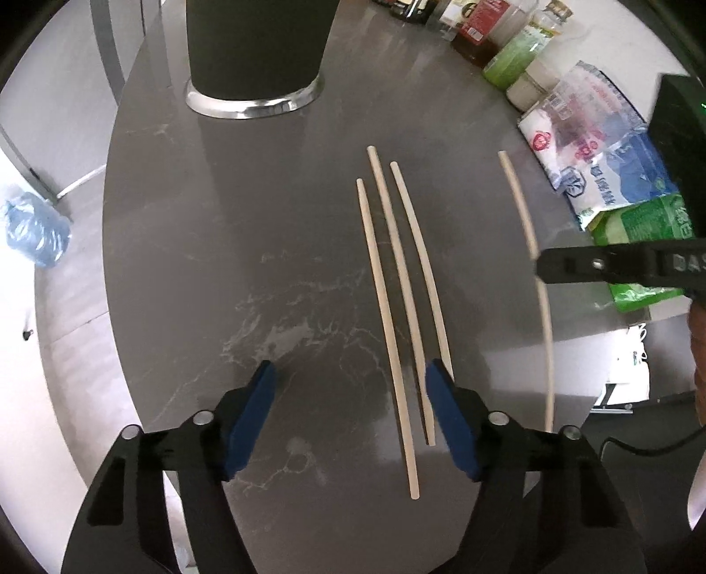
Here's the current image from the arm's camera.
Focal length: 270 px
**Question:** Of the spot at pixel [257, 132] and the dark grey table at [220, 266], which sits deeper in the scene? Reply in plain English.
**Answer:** In this photo, of the spot at pixel [257, 132] and the dark grey table at [220, 266], the more distant one is the spot at pixel [257, 132].

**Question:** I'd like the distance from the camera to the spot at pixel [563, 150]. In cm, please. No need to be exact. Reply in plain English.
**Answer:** The scene depth at the spot at pixel [563, 150] is 22 centimeters.

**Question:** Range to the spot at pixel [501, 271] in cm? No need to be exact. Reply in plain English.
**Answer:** The estimated depth of the spot at pixel [501, 271] from the camera is 18 centimeters.

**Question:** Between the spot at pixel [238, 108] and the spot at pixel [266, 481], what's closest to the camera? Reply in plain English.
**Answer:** Weighing the spot at pixel [238, 108] against the spot at pixel [266, 481] for camera distance, the nearer is the spot at pixel [266, 481].

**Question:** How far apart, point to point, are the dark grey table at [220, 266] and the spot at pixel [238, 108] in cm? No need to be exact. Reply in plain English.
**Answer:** Straight-line distance, the dark grey table at [220, 266] to the spot at pixel [238, 108]: 12 centimeters.

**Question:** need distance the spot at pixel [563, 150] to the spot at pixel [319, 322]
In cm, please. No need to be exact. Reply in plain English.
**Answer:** Measured point to point, the spot at pixel [563, 150] and the spot at pixel [319, 322] are 34 centimeters apart.

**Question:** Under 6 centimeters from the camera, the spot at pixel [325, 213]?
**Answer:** no

